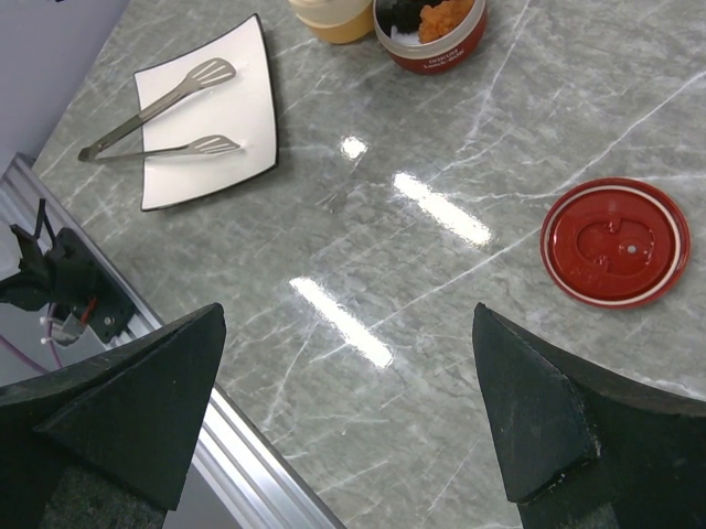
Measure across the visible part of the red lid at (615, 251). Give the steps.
Physical span ≈ 11.8 cm
Endpoints: (615, 177), (615, 308)
Span in the image = 308 - 177 = 131 px
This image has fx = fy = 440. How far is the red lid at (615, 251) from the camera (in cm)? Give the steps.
Depth = focal length × physical span / span in the image = 440 × 11.8 / 131 = 39.6 cm
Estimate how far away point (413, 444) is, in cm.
43.9
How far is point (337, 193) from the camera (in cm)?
50.4
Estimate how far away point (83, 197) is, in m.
0.665
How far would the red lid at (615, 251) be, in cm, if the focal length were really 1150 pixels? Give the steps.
Depth = focal length × physical span / span in the image = 1150 × 11.8 / 131 = 103.6 cm
